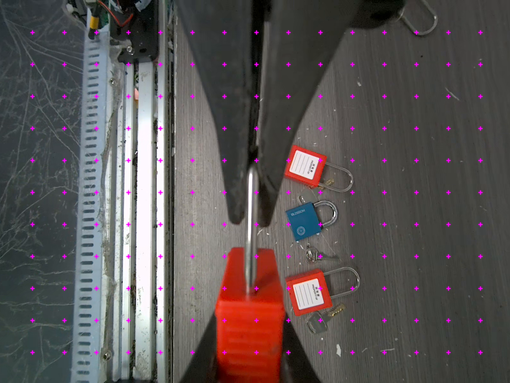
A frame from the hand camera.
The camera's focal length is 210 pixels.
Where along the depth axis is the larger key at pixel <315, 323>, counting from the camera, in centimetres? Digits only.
26.6
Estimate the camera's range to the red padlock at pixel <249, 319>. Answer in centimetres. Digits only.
6.3
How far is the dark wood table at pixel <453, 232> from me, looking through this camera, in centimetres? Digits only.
27.0
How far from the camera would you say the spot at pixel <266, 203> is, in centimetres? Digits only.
7.1
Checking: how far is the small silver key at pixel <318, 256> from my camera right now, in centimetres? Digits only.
27.4
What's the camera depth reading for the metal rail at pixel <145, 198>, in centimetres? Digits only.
29.6
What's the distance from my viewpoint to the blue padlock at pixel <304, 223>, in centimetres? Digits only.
26.7
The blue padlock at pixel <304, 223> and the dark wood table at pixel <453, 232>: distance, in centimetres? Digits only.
18.4
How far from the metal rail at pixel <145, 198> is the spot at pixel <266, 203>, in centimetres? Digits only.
27.5
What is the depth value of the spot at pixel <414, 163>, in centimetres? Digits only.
28.1
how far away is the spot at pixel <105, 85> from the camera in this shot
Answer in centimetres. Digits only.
31.5
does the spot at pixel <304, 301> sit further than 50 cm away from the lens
No
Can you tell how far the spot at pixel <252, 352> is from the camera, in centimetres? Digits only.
6.4
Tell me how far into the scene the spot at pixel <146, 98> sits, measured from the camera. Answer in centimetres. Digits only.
31.2
